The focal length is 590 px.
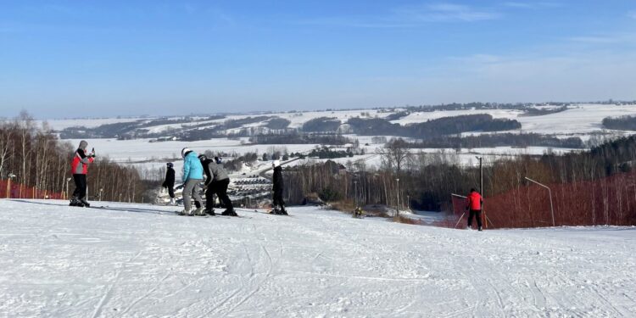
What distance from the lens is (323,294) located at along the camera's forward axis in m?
6.82

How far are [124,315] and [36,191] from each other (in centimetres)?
3559

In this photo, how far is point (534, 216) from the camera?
133ft

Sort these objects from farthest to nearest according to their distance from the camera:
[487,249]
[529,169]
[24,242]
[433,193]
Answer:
1. [433,193]
2. [529,169]
3. [487,249]
4. [24,242]

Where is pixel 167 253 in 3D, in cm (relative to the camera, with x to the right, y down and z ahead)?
(-221, 139, 868)

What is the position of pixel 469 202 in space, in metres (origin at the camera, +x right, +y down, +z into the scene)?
(5.22, 1.49, 20.39)

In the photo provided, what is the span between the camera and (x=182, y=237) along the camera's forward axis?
10.4m

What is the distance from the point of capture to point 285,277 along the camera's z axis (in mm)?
7605

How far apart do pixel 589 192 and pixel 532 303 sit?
135ft

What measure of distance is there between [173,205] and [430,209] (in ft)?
174

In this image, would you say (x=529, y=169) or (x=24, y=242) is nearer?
(x=24, y=242)

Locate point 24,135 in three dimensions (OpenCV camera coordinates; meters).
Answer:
(-25.41, -2.05, 51.12)

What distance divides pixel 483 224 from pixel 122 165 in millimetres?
54959

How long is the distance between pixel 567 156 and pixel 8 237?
7114 cm

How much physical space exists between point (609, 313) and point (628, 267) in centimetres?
359

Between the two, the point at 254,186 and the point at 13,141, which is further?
the point at 254,186

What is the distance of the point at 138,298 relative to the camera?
20.4 ft

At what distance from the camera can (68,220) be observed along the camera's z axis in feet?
40.4

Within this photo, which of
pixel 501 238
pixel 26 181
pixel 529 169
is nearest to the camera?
pixel 501 238

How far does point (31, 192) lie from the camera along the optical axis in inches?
1369

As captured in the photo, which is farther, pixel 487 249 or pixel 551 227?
pixel 551 227

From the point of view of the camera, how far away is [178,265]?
7.93 metres

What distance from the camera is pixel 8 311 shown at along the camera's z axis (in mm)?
5613
